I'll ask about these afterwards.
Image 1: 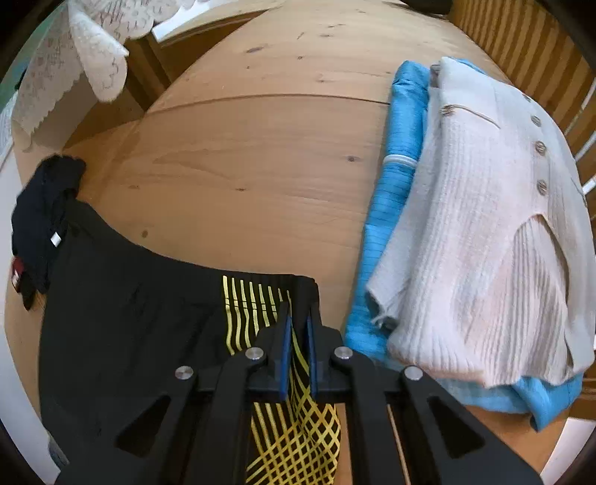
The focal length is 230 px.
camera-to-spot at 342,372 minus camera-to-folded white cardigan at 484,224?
-1.0 inches
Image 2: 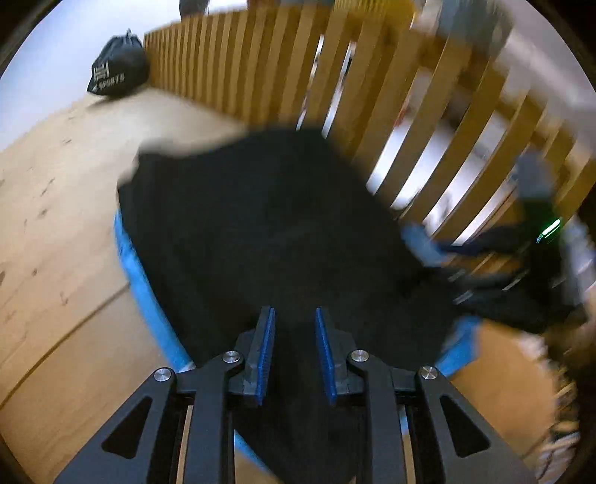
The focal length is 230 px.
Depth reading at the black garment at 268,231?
7.9 inches
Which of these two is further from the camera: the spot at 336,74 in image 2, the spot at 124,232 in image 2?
the spot at 336,74 in image 2
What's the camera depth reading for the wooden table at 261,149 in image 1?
7.6 inches
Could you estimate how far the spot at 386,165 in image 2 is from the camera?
11.1 inches
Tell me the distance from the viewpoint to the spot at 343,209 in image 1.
6.3 inches
